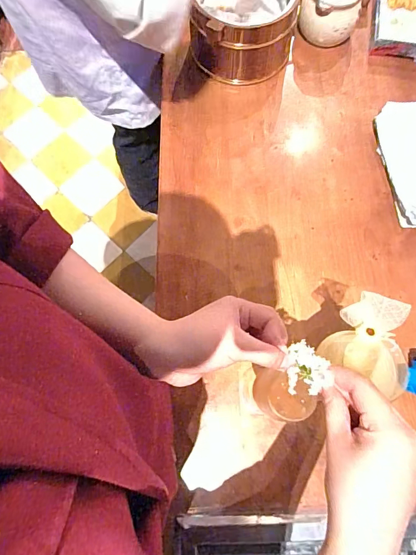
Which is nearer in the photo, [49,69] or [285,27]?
[285,27]

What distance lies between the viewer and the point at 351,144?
0.67m

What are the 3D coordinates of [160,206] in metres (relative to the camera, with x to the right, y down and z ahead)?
(-0.080, -0.122, 0.647)

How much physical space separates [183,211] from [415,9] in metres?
0.62

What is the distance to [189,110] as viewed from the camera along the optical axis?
0.70m

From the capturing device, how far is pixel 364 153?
2.189 ft

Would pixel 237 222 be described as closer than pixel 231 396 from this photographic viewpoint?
No

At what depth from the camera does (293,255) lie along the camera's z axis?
2.046ft

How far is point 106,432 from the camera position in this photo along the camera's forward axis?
0.25 meters

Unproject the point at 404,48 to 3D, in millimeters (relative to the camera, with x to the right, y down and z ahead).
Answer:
(381, -446, 706)

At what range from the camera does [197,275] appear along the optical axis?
0.63m

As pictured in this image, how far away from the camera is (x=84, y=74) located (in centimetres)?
68.5

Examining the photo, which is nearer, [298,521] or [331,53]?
[298,521]

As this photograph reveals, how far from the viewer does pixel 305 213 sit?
636 mm

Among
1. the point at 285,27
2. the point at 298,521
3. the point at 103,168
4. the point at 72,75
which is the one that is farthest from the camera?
the point at 103,168

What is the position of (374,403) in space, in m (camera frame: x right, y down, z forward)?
(0.123, 0.092, 0.290)

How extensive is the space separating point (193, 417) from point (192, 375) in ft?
0.75

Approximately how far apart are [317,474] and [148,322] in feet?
1.18

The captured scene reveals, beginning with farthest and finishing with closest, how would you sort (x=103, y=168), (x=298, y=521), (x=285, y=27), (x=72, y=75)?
1. (x=103, y=168)
2. (x=72, y=75)
3. (x=285, y=27)
4. (x=298, y=521)

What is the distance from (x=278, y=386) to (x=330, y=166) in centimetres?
44.5

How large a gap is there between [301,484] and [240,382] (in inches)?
5.94

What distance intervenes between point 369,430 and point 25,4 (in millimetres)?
686

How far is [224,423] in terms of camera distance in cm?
56.2
